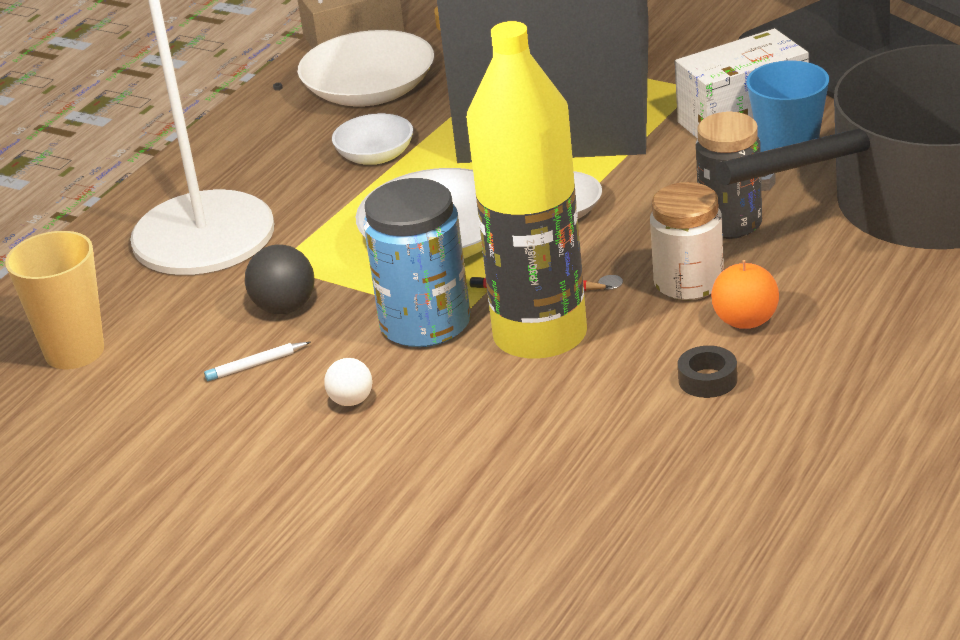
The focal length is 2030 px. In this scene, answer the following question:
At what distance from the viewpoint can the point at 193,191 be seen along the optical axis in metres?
2.045

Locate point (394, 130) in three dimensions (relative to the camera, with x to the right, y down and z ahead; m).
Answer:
(-0.093, -0.205, 2.199)

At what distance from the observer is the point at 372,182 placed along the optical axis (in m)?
2.138

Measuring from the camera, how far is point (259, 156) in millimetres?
2208

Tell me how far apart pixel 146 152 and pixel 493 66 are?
8.194ft

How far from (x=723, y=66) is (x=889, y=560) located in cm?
69.7

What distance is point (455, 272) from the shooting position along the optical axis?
185.2cm

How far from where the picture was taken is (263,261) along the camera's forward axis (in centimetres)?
191.5

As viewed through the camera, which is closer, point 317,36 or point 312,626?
point 312,626

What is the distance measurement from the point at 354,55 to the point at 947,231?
0.760 meters

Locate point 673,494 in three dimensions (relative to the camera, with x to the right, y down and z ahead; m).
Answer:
(0.160, 0.144, 1.675)

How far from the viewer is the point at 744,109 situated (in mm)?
2121

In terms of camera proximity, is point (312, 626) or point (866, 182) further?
point (866, 182)

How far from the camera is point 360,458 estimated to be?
1756 millimetres

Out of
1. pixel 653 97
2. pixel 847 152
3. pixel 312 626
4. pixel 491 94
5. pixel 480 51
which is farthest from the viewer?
pixel 653 97

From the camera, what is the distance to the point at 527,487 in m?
1.701

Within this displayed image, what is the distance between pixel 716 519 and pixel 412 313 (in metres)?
0.369
